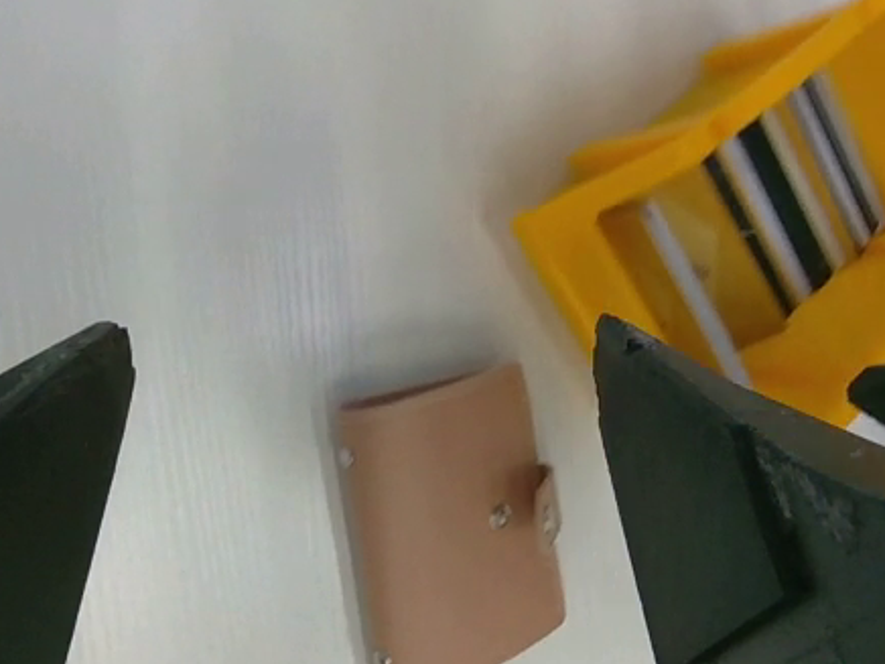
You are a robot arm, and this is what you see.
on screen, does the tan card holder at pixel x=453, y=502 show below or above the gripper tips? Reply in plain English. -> In the picture, the tan card holder at pixel x=453, y=502 is below the gripper tips.
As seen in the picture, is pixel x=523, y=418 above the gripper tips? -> No.
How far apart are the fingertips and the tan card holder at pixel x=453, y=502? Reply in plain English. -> About 0.160 metres.
